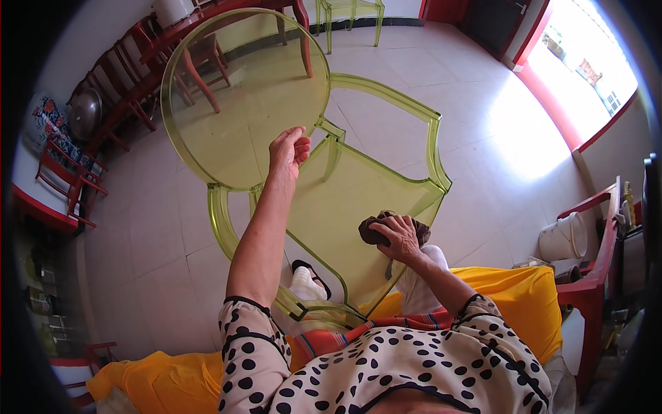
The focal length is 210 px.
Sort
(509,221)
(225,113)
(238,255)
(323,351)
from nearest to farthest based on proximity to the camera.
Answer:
(238,255)
(323,351)
(509,221)
(225,113)

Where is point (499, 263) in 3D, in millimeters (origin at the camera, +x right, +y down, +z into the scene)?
(979, 328, 965)

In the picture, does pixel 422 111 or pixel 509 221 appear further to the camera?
pixel 509 221

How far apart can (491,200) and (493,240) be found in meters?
0.260

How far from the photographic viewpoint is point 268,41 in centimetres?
153.6

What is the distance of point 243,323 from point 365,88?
0.555 m

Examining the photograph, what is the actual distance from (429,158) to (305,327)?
0.557 m

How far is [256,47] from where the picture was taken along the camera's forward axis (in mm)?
1554

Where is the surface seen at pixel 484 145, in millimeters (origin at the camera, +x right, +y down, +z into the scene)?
(1104, -478, 1250)

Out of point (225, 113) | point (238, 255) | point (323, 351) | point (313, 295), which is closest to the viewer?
point (238, 255)

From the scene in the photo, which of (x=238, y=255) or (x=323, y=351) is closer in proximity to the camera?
(x=238, y=255)

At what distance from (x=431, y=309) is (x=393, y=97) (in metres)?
0.540

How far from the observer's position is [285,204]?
34.6 cm

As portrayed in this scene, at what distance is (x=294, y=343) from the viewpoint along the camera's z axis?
0.459 metres

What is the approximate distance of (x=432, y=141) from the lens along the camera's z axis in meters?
0.512

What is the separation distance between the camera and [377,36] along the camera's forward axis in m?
1.472

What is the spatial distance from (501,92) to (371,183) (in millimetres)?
2204

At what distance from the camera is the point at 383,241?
1.670ft

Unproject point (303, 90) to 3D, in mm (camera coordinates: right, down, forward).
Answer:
(-218, -769, 1209)

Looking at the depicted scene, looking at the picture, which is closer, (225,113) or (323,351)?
(323,351)

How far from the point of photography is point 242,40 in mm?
1441

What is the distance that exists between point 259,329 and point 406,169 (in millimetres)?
1100

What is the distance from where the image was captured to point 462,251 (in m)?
0.981
